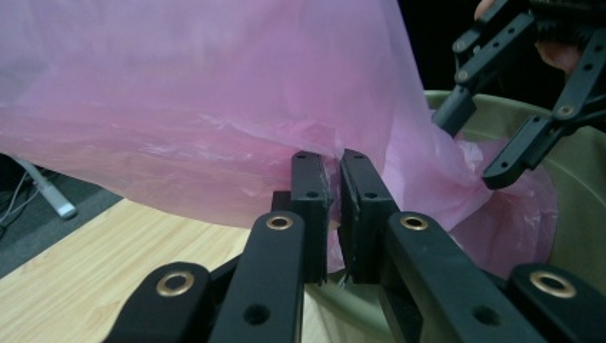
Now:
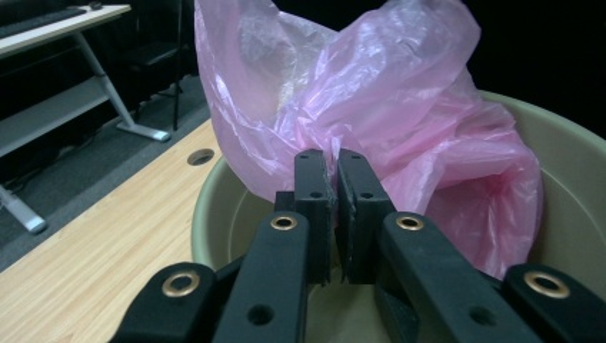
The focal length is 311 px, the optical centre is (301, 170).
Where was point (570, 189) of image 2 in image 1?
[596, 191]
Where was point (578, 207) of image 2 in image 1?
[602, 208]
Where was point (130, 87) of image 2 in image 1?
hidden
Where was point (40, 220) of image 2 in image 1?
[70, 207]
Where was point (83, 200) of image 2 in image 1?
[111, 191]
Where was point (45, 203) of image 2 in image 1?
[76, 191]
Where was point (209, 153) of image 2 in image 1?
hidden
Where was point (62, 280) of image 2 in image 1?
[109, 254]
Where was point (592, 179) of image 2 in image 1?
out of view
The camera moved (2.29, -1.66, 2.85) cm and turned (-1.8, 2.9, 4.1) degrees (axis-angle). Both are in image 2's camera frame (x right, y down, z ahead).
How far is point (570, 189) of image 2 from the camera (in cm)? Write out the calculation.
Match in image 1: (596, 191)
Lens distortion: small
Corrected for the turn = (596, 191) rotated by (1.8, -2.9, -4.1) degrees = (568, 161)
Disparity in y = 161 - 189 = -28 px
Pixels from centre = 161 - 170 = -9 px
Depth = (focal length * move down - pixels from centre * move ahead) / disparity = (311 * (-1.66) - (-9) * 2.85) / (-28) = (-516.26 - (-25.65)) / (-28) = -490.61 / (-28) = 17.5 cm
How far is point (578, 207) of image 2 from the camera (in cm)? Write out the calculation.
Match in image 1: (602, 208)
Lens distortion: small
Corrected for the turn = (602, 208) rotated by (1.8, -2.9, -4.1) degrees = (574, 177)
Disparity in y = 177 - 207 = -30 px
Pixels from centre = 177 - 170 = 7 px
Depth = (focal length * move down - pixels from centre * move ahead) / disparity = (311 * (-1.66) - 7 * 2.85) / (-30) = (-516.26 - 19.95) / (-30) = -536.21 / (-30) = 17.9 cm
